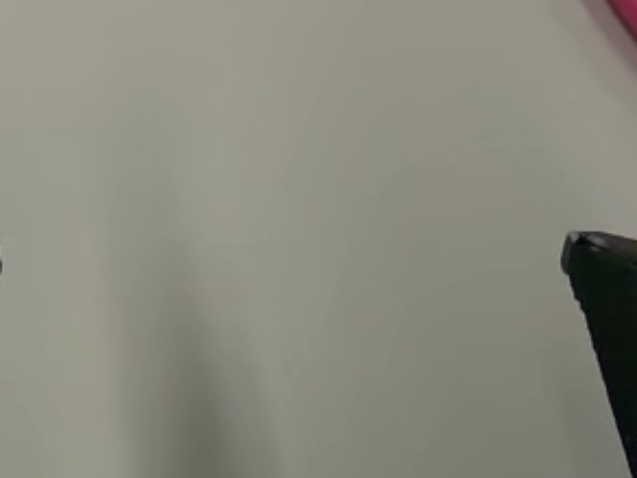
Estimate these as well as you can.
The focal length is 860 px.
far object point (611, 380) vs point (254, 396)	point (254, 396)
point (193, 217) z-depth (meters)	0.188
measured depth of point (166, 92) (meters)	0.201
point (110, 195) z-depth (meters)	0.189
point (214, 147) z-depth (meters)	0.195
